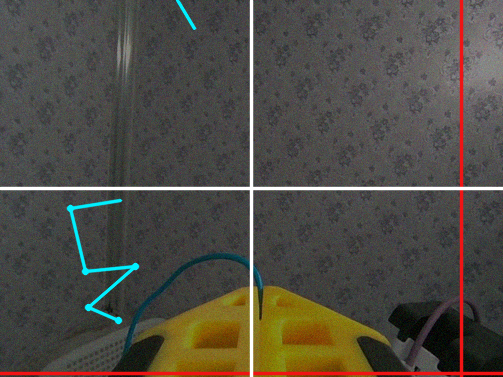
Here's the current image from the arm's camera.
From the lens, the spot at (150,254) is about 890 millimetres away.
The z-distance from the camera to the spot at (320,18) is 639 millimetres.
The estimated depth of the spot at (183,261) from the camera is 856 millimetres.
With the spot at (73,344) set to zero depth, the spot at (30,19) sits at -172 millimetres.
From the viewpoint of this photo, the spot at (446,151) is 608 millimetres away.
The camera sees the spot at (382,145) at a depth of 644 millimetres.
